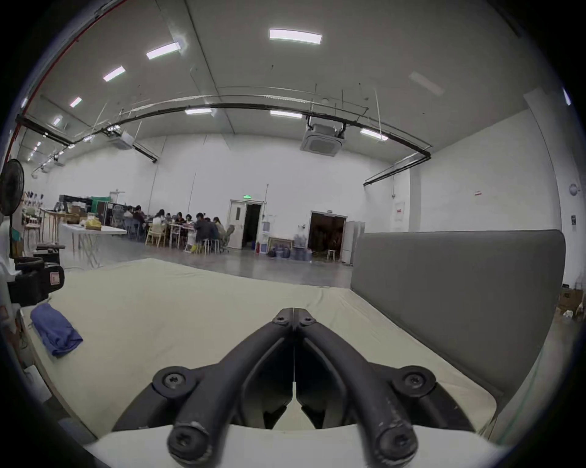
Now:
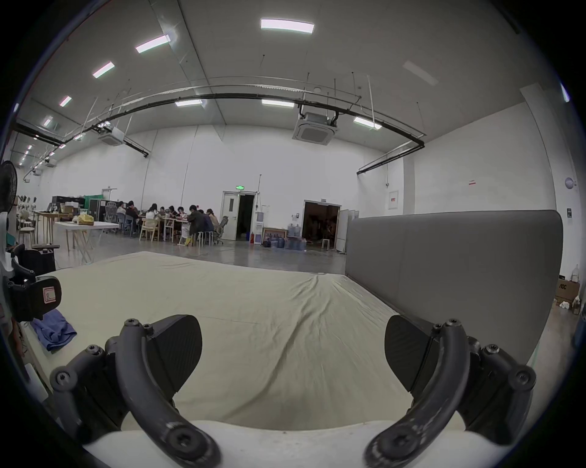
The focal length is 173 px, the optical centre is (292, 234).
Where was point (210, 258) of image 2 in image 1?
[215, 266]
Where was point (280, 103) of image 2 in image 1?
[289, 114]
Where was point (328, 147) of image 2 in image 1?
[335, 158]
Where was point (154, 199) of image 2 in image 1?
[161, 205]
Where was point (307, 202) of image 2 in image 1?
[313, 213]
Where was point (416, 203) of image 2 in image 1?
[422, 215]
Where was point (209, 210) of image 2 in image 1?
[215, 218]
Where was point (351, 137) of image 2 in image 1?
[358, 148]
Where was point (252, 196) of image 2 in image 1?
[259, 205]
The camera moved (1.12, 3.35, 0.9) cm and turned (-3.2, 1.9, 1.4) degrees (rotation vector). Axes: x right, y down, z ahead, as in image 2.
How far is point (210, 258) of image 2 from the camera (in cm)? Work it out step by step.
In image 1: (215, 266)
Lens distortion: too large to triangulate
Depth ≈ 371.2 cm
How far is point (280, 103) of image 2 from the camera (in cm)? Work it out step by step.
In image 1: (289, 114)
Lens distortion: too large to triangulate
Depth ≈ 501.6 cm
